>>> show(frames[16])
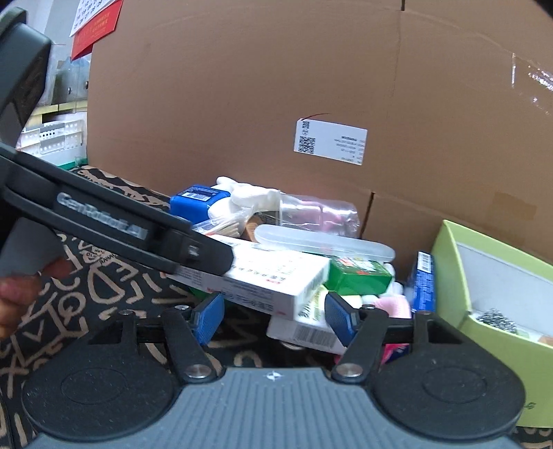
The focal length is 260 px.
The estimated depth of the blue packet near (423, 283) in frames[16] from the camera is 181 millimetres.
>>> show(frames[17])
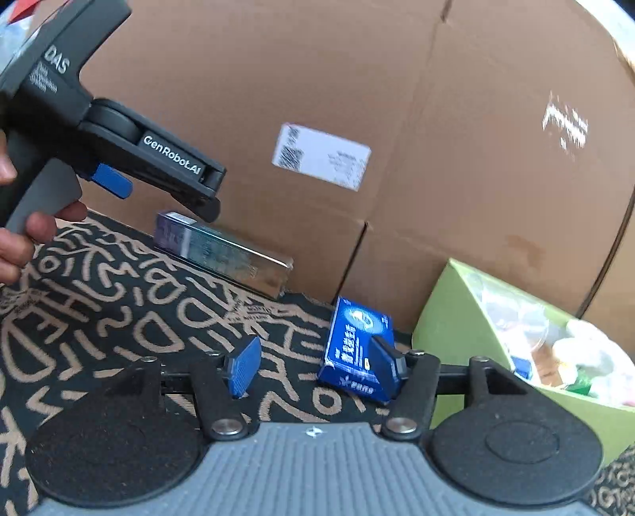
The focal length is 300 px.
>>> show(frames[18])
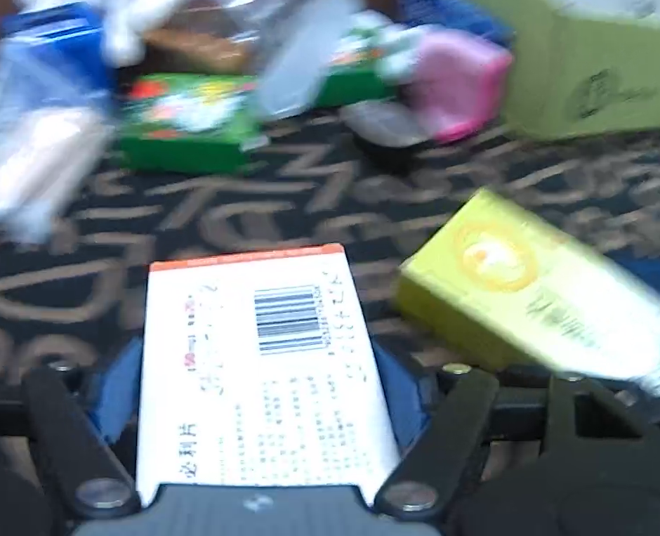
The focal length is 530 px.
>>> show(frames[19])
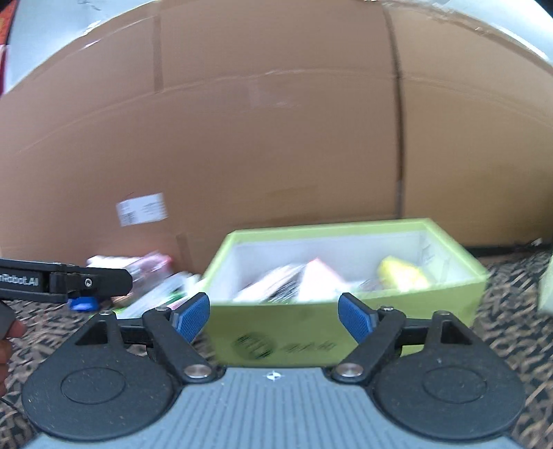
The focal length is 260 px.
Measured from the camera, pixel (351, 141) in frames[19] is 328 millimetres away.
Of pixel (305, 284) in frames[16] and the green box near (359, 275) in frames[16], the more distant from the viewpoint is the green box near (359, 275) in frames[16].
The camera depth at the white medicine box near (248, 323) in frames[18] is 139 millimetres.
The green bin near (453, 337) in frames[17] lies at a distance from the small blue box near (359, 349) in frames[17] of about 68 millimetres.
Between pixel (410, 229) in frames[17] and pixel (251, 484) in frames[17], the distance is 249 millimetres.
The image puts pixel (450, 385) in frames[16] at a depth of 42 millimetres.
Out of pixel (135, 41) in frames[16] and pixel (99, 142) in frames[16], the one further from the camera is pixel (99, 142) in frames[16].
